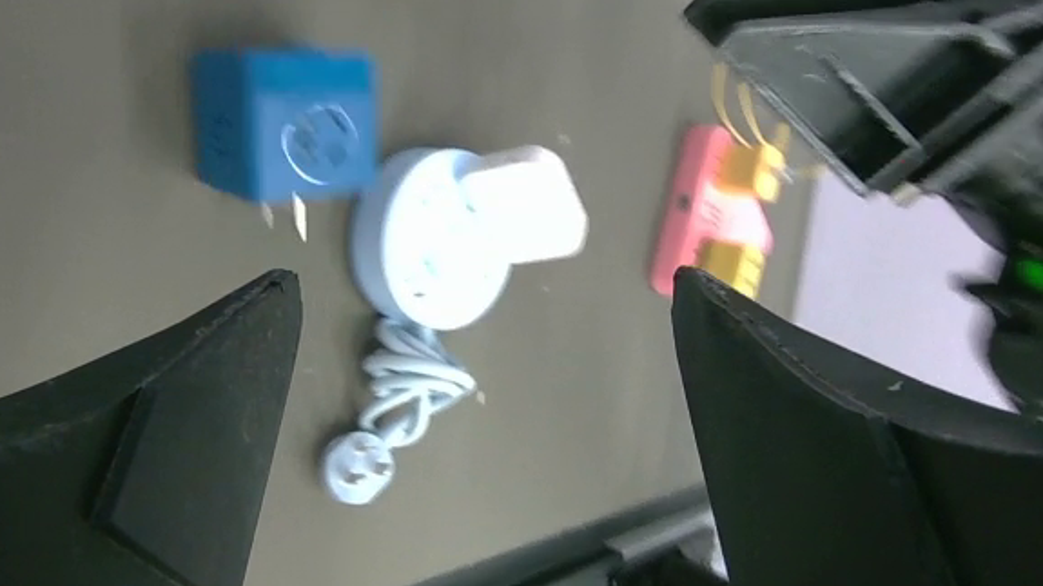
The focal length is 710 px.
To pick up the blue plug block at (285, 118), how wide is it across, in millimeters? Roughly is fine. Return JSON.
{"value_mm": 79}

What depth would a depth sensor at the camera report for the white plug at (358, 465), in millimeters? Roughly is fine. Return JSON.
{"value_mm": 373}

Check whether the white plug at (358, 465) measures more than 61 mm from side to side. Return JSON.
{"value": false}

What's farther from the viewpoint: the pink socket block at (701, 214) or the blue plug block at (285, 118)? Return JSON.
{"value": "pink socket block"}

